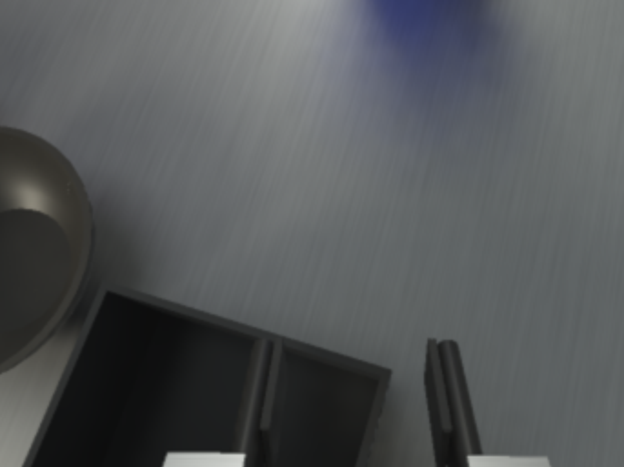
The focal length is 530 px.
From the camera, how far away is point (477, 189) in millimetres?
223

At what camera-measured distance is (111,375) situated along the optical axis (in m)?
0.197

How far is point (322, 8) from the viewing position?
0.262 m

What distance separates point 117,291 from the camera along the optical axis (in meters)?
0.179

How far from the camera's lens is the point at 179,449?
0.205 metres

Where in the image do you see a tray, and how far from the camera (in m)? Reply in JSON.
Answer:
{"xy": [190, 402], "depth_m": 0.210}

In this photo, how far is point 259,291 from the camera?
22.3 centimetres

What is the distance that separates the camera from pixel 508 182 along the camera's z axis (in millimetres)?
222

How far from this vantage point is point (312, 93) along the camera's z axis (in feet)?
0.813
